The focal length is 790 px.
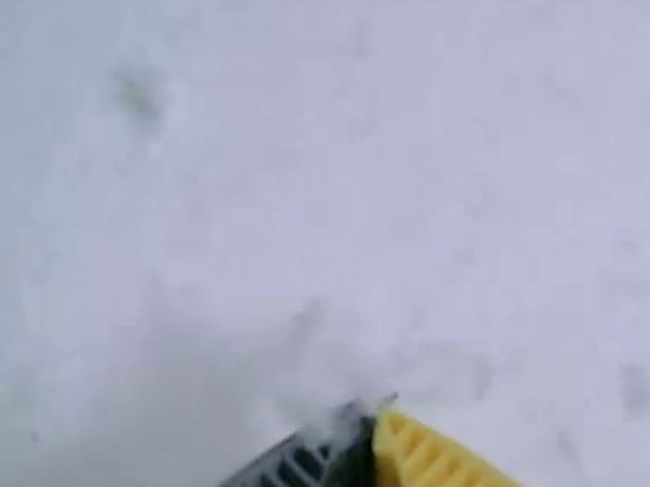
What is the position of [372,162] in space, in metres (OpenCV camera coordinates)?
(0.011, -0.018, 0.177)

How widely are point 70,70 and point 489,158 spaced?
96 millimetres

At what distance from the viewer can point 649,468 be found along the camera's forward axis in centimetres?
14.8

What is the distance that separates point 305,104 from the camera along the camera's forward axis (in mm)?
184

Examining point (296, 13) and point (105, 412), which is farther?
point (296, 13)

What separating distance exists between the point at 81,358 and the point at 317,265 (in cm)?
5.0

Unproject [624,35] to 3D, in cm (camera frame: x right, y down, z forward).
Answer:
(7.3, -5.1, 19.1)

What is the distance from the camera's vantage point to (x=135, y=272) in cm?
16.8

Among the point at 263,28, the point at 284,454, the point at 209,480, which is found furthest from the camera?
the point at 263,28

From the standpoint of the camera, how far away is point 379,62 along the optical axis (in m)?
0.19

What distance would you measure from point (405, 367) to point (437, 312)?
0.01 metres

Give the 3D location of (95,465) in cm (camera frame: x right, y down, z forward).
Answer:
(-4.2, 4.1, 15.2)

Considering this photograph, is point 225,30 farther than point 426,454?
Yes

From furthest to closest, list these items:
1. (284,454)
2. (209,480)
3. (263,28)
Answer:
(263,28)
(209,480)
(284,454)

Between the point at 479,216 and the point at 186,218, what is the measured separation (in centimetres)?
6.3

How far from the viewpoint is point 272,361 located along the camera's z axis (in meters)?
0.16

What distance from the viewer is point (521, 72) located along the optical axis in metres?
0.19

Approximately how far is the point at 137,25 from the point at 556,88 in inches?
3.88

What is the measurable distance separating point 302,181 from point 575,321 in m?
0.07

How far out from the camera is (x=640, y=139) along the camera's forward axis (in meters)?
0.18

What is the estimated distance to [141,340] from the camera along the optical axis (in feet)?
0.53

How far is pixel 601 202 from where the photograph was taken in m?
0.17

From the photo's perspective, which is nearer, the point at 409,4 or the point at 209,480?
the point at 209,480
